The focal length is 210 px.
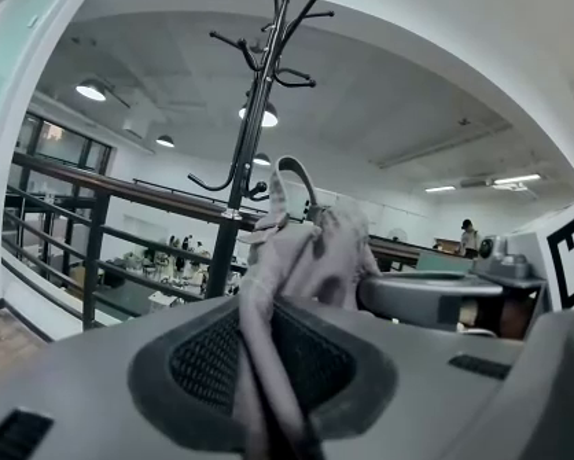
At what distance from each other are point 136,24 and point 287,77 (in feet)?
8.059

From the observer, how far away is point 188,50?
2.195m

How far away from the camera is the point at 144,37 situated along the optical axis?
181.8 cm

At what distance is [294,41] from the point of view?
2.018m

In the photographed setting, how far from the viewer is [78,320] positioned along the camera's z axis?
2.583 ft

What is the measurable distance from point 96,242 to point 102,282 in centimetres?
712.3

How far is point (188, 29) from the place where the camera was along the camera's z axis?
5.877ft

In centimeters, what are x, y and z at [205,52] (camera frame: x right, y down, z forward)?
(-116.8, -266.4, 227.4)

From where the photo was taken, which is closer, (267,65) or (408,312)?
(408,312)

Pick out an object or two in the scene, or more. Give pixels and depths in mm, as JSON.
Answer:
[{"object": "rack", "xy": [256, 128], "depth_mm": 470}]

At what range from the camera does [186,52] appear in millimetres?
2263

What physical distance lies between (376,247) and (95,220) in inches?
50.09

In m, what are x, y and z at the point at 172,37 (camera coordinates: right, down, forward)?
(-1.578, -2.741, 1.906)

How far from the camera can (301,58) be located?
2.316m

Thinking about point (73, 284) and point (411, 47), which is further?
point (411, 47)

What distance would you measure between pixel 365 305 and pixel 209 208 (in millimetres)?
757

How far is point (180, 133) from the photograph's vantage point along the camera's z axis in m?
4.886

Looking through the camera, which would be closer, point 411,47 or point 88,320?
point 88,320
